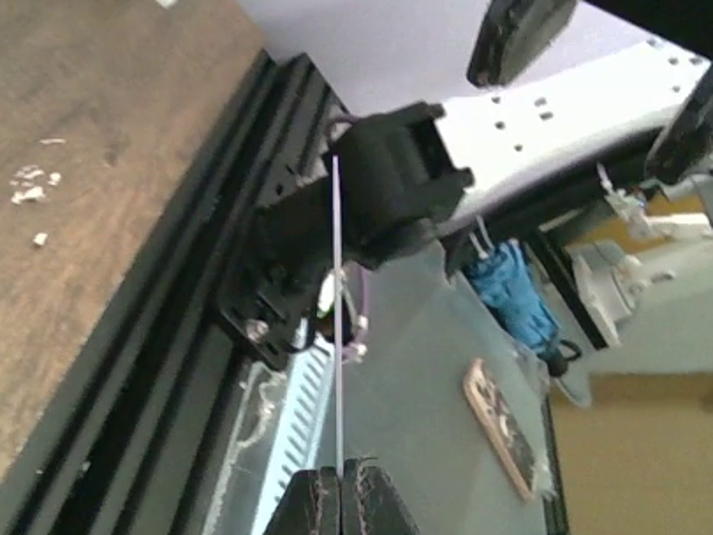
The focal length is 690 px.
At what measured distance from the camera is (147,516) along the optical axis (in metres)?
0.32

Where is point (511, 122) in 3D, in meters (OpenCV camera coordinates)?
(0.095, -0.090, 0.427)

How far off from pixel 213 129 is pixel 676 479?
2.17m

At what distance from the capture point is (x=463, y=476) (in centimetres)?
63.4

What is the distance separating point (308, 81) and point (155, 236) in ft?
1.16

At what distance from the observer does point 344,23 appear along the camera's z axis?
2.349 feet

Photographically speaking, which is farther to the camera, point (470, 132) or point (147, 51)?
point (147, 51)

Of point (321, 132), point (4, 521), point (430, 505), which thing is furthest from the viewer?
point (321, 132)

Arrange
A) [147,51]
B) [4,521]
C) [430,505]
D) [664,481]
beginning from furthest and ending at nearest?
[664,481] → [430,505] → [147,51] → [4,521]

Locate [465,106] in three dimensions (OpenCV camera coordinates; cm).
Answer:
(6.8, -10.0, 42.9)

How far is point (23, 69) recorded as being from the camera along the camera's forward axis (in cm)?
37.3

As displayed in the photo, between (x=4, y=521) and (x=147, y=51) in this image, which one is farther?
(x=147, y=51)

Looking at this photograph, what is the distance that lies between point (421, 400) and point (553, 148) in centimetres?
28.2

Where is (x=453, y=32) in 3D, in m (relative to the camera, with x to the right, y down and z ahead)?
(0.100, -0.244, 0.715)

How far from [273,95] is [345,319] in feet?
0.76

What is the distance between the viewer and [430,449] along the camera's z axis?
59.6 centimetres

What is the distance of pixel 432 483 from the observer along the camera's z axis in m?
0.57

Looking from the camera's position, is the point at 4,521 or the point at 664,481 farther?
the point at 664,481

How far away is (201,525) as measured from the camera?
344mm

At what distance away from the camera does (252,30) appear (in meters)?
0.66

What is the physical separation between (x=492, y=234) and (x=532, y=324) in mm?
160

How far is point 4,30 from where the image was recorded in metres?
0.37

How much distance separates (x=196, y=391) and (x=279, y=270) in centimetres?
12.2
